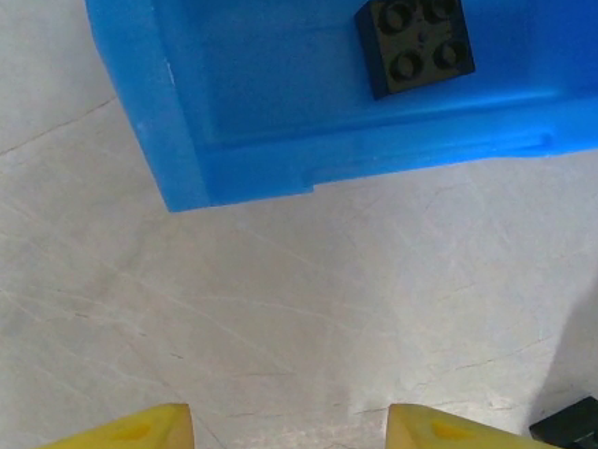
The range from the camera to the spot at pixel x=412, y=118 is 20.0 centimeters.
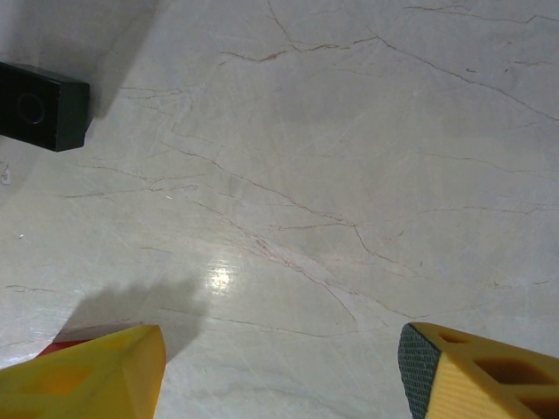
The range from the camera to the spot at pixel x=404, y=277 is 18.2 centimeters.
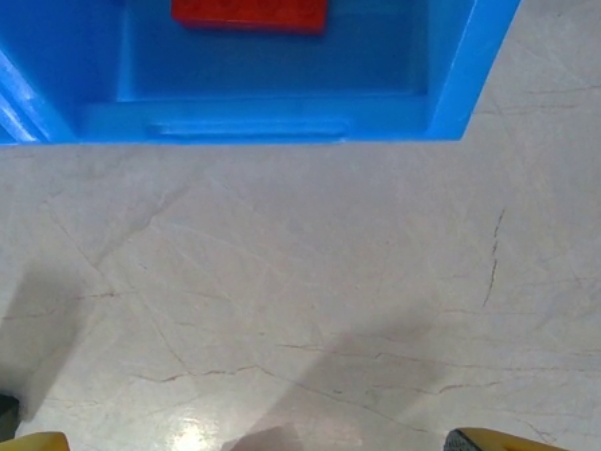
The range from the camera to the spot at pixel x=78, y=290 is 26.4 centimeters.
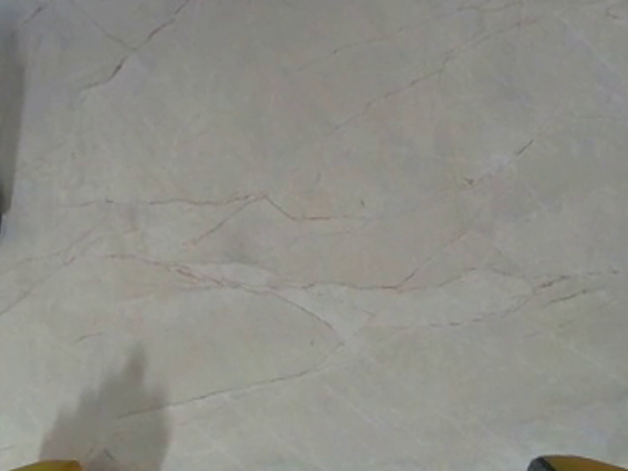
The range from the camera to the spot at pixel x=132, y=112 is 30.1 centimeters.
